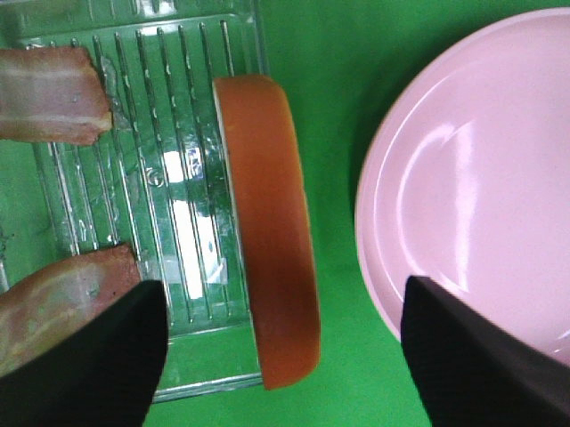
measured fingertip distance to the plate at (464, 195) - 0.169 metres.
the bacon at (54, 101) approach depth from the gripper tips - 0.131 metres.
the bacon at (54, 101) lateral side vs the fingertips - Left.
